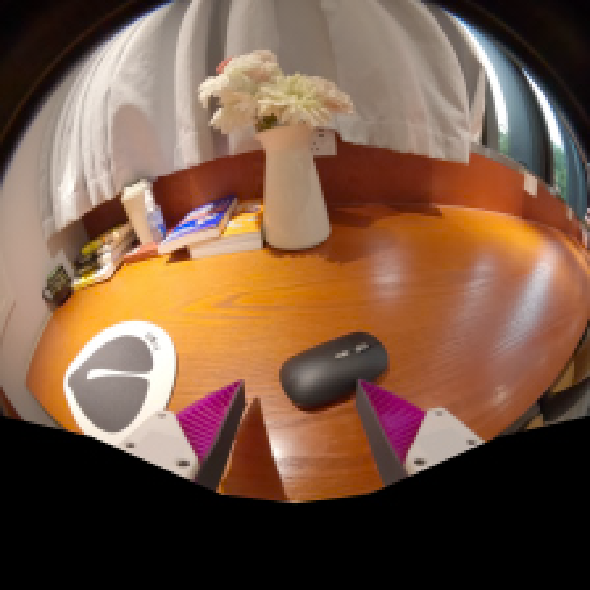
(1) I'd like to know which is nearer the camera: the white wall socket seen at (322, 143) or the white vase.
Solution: The white vase
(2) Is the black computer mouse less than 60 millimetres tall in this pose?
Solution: Yes
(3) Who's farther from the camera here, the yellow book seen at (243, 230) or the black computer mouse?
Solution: The yellow book
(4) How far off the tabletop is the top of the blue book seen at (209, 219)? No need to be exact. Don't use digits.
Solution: Sixty-three millimetres
